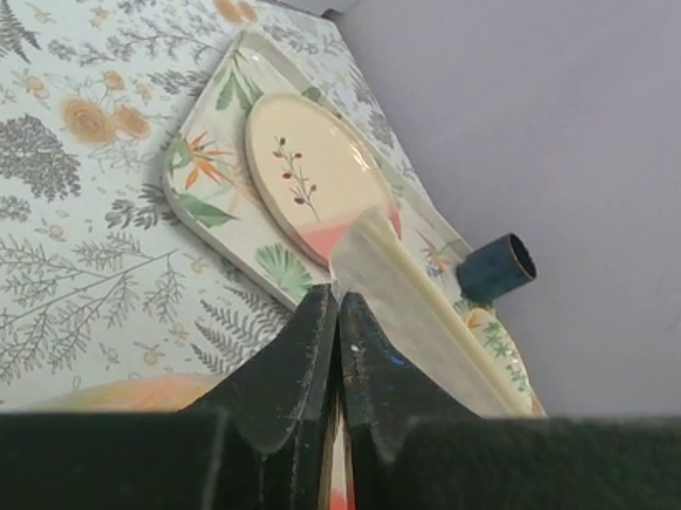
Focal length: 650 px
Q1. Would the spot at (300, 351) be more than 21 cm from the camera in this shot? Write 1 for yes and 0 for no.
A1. 0

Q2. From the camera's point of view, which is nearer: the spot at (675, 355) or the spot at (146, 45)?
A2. Going with the spot at (146, 45).

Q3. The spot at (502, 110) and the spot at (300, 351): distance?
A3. Somewhere around 81 cm.

